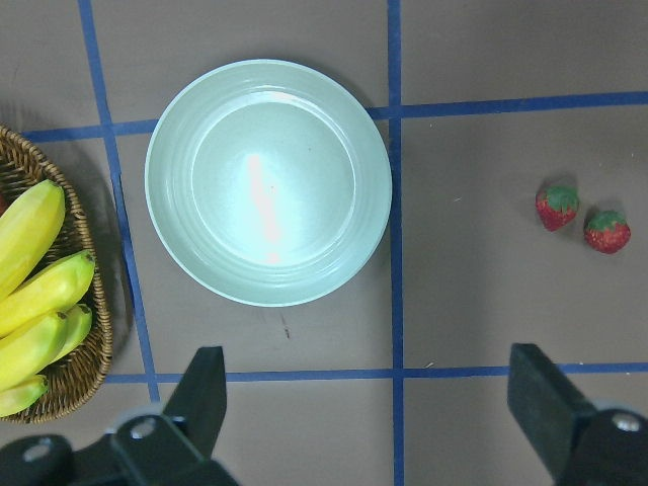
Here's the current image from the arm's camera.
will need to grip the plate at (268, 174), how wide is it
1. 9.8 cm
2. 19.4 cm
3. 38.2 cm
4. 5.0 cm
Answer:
2
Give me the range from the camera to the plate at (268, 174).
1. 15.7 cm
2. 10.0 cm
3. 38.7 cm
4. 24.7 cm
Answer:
3
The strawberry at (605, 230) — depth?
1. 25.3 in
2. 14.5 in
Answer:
2
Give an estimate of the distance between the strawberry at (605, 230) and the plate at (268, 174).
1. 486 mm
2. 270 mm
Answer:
2
